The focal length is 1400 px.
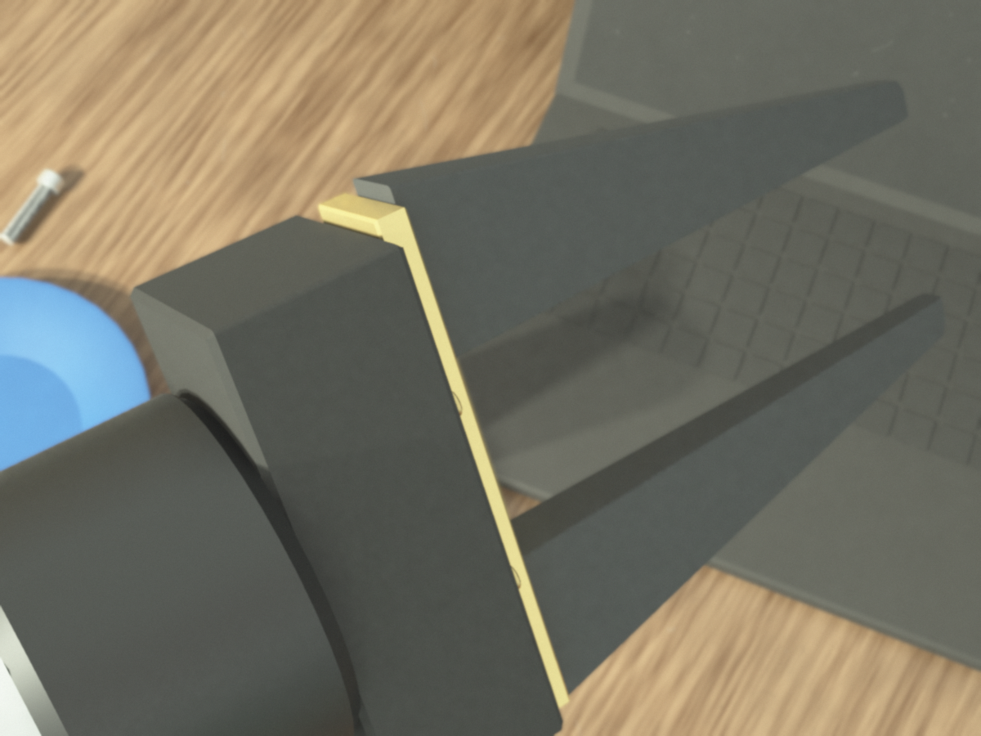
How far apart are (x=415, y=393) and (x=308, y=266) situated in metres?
0.026

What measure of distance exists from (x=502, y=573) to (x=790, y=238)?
508 mm

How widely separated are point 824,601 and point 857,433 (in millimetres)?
84

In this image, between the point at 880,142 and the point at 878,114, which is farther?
the point at 880,142

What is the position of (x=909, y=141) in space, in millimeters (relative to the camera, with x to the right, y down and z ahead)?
(206, -111, 692)

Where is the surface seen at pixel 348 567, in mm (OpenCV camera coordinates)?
(-22, 31, 218)

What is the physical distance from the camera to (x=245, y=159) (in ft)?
2.432

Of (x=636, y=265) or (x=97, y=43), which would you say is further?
(x=97, y=43)

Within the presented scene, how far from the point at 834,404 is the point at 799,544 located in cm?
37.0

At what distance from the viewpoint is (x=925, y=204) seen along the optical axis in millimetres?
709

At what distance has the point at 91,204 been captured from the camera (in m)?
0.729

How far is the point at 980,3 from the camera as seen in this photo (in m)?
0.641

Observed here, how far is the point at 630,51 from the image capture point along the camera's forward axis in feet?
2.348

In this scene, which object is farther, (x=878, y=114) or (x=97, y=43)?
(x=97, y=43)

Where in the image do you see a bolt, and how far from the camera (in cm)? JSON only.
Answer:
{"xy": [33, 204], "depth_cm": 71.9}

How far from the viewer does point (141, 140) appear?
746 mm

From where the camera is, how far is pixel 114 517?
0.200 metres

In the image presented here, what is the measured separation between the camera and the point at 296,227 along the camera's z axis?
0.237 metres
